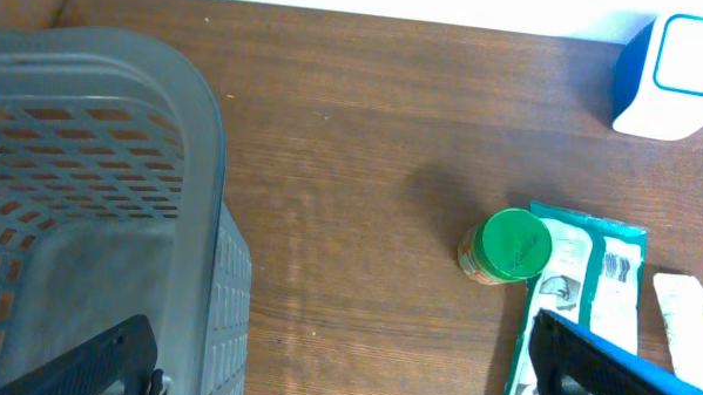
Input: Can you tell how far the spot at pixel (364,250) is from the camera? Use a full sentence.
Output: The distance between the lens and the spot at pixel (364,250) is 43.5 centimeters.
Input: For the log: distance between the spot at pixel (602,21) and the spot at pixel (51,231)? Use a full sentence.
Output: The distance separating the spot at pixel (602,21) and the spot at pixel (51,231) is roughly 70.6 centimeters.
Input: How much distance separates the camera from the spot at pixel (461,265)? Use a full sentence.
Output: From where the picture was taken, the spot at pixel (461,265) is about 42.7 centimeters away.
